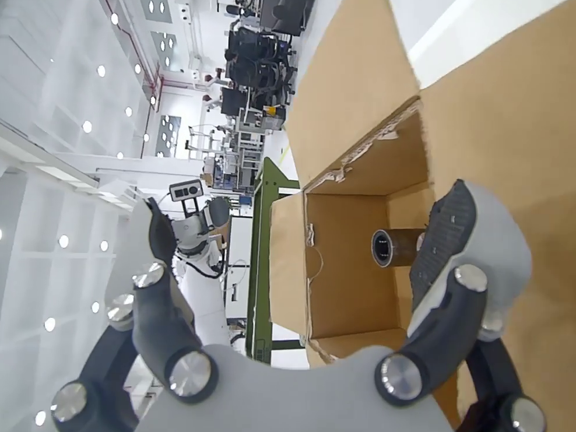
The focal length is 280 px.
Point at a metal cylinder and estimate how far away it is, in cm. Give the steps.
Position in the image: (393, 247)
Edges: (397, 229), (398, 266)
Size in the image = √((398 - 397)² + (266 - 229)²) = 37 px
Actual size ≈ 4.8 cm
Depth = focal length · actual size / size in the image = 280 · 4.8 / 37 = 36.3 cm
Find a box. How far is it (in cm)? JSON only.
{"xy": [571, 117], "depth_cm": 9.6}
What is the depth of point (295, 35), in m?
3.551
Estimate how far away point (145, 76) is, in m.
7.048
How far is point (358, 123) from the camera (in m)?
0.259
